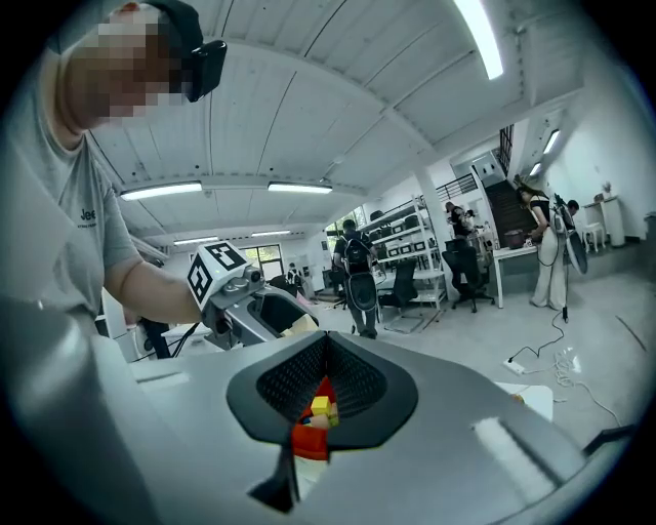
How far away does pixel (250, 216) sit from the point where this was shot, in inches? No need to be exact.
152
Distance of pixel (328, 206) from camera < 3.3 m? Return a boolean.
False
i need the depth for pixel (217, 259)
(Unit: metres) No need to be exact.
0.19
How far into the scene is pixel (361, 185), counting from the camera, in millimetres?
3544
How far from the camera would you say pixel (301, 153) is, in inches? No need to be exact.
84
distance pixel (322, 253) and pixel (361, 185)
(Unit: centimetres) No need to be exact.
254
